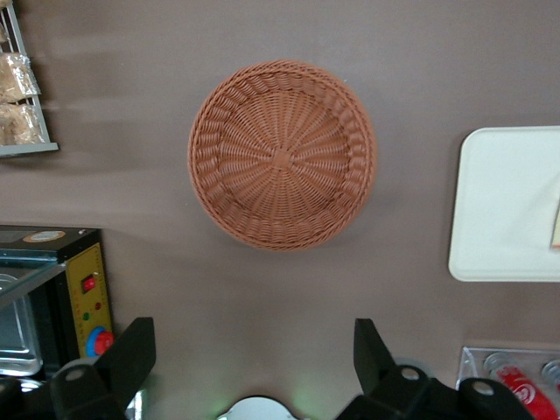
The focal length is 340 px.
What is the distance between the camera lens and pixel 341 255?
24.28 inches

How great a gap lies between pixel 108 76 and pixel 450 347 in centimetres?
78.9

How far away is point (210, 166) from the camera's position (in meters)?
0.562

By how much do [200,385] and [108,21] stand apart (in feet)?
2.313

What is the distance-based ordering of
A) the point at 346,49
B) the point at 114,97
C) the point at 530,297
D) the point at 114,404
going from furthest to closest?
the point at 530,297 > the point at 114,97 > the point at 346,49 > the point at 114,404

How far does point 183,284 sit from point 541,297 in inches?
26.02

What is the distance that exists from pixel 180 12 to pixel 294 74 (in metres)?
0.214

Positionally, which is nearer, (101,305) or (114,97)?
(114,97)

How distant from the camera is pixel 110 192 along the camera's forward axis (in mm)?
619

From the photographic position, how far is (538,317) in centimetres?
61.9

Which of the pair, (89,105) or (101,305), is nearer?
(89,105)

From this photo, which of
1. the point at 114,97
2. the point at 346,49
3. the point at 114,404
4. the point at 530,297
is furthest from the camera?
the point at 530,297

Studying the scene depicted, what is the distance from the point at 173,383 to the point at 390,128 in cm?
67.1

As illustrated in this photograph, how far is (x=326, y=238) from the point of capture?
54.7cm

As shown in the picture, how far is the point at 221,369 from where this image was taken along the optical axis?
0.704 m

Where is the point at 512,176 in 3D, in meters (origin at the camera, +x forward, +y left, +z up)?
(0.554, -0.378, 0.063)

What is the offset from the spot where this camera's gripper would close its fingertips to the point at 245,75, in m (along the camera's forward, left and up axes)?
(0.329, 0.042, 0.254)

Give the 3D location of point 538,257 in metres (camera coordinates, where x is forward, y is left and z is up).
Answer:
(0.588, -0.446, -0.075)

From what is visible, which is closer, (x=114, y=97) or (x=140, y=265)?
(x=114, y=97)

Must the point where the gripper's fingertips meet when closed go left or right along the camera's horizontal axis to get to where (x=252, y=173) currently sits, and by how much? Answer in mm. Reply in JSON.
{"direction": "left", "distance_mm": 39}

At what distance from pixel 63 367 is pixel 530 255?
2.693 ft

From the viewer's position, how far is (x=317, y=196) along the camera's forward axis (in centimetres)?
57.8

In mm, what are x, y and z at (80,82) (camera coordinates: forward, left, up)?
(571, 343, 223)

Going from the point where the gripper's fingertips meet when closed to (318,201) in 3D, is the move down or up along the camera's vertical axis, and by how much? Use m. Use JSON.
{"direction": "up", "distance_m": 0.074}

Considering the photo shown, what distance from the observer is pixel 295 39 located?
1.732 feet

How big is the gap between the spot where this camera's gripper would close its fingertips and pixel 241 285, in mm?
497

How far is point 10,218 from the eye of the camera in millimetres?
649
